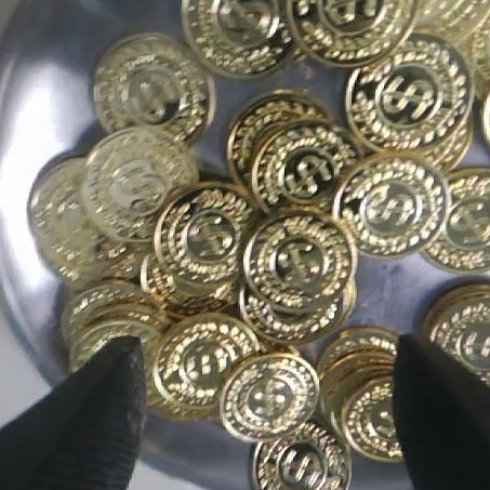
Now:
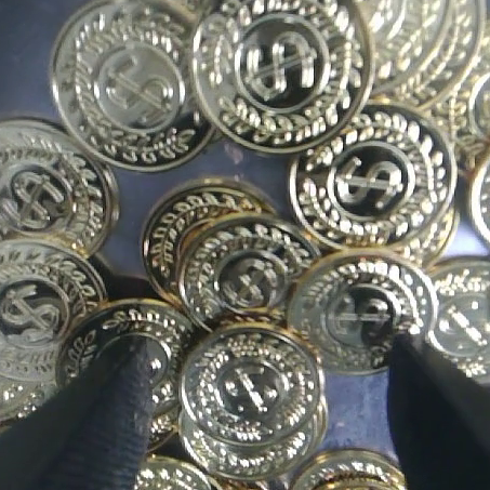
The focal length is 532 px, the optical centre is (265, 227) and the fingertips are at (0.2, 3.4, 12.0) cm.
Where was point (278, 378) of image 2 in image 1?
[321, 255]
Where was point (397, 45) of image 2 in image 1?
out of view
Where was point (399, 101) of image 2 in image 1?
[436, 32]
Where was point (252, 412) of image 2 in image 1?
[297, 282]
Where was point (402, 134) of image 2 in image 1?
[437, 58]
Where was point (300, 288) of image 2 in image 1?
[345, 181]
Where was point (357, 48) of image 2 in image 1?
out of view
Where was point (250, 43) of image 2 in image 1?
out of view
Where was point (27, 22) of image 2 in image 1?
out of view
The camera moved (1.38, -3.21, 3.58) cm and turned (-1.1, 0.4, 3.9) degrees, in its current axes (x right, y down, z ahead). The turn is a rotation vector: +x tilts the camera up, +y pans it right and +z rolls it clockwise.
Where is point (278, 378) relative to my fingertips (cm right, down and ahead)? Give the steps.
Match in image 1: (321, 255)
Lens distortion: small
Corrected for the turn = (321, 255) rotated by (1.1, -0.4, -3.9) degrees = (319, 241)
Shift in y = 241 - 378 = -137 px
Pixels from centre = 241 - 227 = 14 px
Depth = (focal length * move down - pixels from centre * move ahead) / shift = (532 * (-3.21) - 14 * 3.58) / (-137) = (-1707.72 - 50.12) / (-137) = -1757.84 / (-137) = 12.8 cm
Right of the camera = (x - centre x) * depth / focal length = (278 - 265) * 12.8 / 532 = 0.3 cm
Down from the camera = (y - centre y) * depth / focal length = (378 - 227) * 12.8 / 532 = 3.6 cm
From the fingertips = (right, down, depth) - fingertips = (0.3, 3.6, 12.8) - (0.2, 3.4, 12.0) = (0.1, 0.2, 0.8) cm
Is that point where the fingertips would close? maybe
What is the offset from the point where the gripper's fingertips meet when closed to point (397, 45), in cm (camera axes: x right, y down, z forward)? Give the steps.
Match in image 1: out of view, so can't triangulate
Depth ~ 10.3 cm
Right of the camera = (x - centre x) * depth / focal length = (397 - 265) * 10.3 / 532 = 2.6 cm
Down from the camera = (y - centre y) * depth / focal length = (45 - 227) * 10.3 / 532 = -3.5 cm
From the fingertips = (right, down, depth) - fingertips = (2.6, -3.5, 10.3) - (0.2, 3.4, 12.0) = (2.4, -6.9, -1.7) cm
Is that point where the fingertips would close? no
